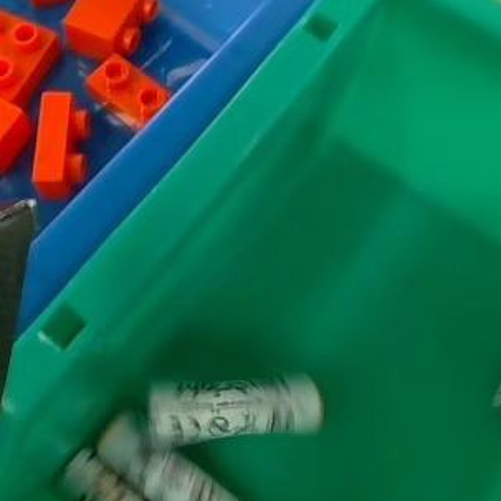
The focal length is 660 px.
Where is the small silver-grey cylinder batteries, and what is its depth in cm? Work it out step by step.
Pixel: (233, 407)
Edge pixels: (147, 416), (323, 406)
Size in the image = sqrt((323 - 147)^2 + (416 - 406)^2) = 176 px
Actual size: about 5.1 cm
Distance = focal length * actual size / size in the image = 660 * 5.1 / 176 = 19.1 cm
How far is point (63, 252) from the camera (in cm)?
14.8
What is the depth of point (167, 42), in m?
0.243
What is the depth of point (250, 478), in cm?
18.5
